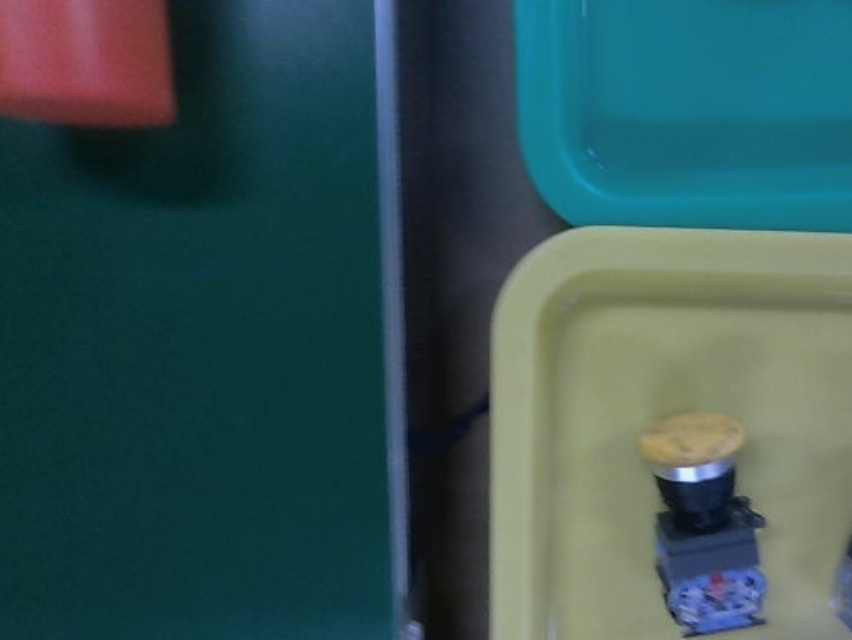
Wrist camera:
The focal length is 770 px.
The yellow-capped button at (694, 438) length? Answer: 3.6 cm
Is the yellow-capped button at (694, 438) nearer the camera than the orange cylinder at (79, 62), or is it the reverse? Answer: the orange cylinder
